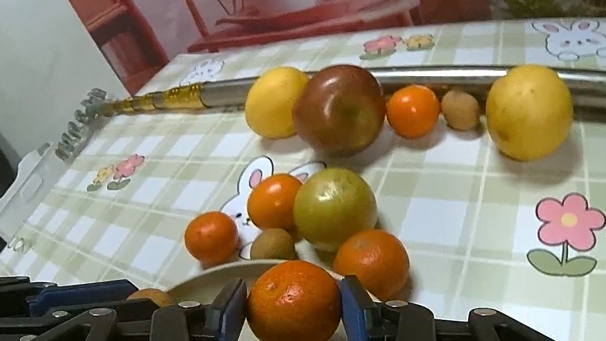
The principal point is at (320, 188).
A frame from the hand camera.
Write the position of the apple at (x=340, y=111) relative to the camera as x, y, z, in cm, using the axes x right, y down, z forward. (2.9, -5.3, 26.1)
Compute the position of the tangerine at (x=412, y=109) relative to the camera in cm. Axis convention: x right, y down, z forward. (7.9, -5.6, 26.1)
